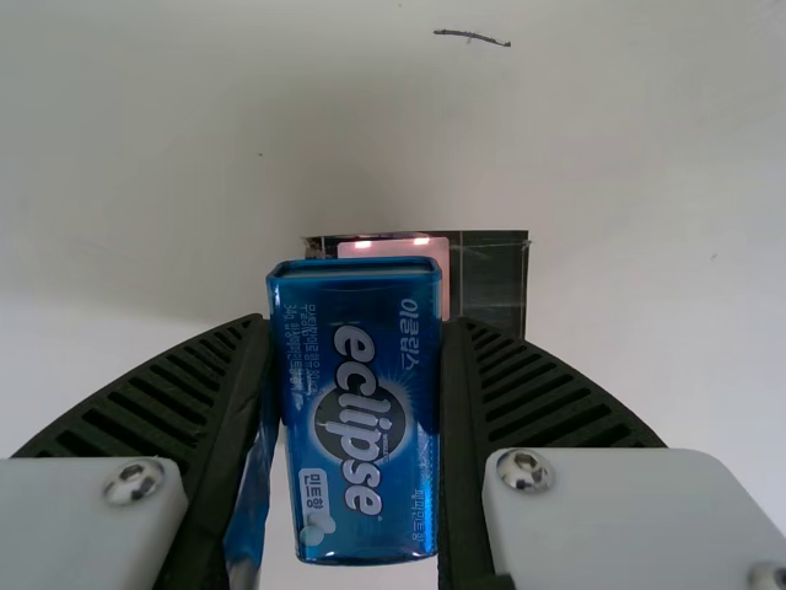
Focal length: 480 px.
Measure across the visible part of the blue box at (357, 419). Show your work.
True size ≈ 7.7 cm
Endpoints: (353, 259), (362, 563)
Apparent size = √((362 − 353)² + (563 − 259)²) = 304 px
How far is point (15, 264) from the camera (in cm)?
13.3
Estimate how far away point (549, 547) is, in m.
0.056
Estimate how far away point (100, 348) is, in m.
0.141
